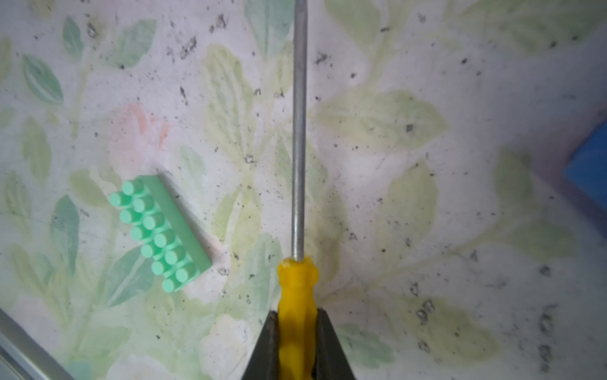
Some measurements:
**Question:** How far away does the spot at (72, 281) sit from the point where this was shot, in centimetres? Just the number.
**Answer:** 14.0

**Question:** Taking 5 cm as the threshold, is the spot at (265, 179) beyond it from the camera?
**Answer:** yes

**Question:** Estimate depth: the spot at (324, 261). Give it in centimetres. Just the number.
**Answer:** 11.1

**Question:** Depth reading at the spot at (342, 162), in centimetres? Just the number.
**Answer:** 10.5

**Question:** Give the depth of the spot at (404, 88) relative to the camera. Give it in centimetres. Just the number.
**Answer:** 9.7

**Question:** Is the spot at (268, 142) less than 7 cm from the camera?
**Answer:** no

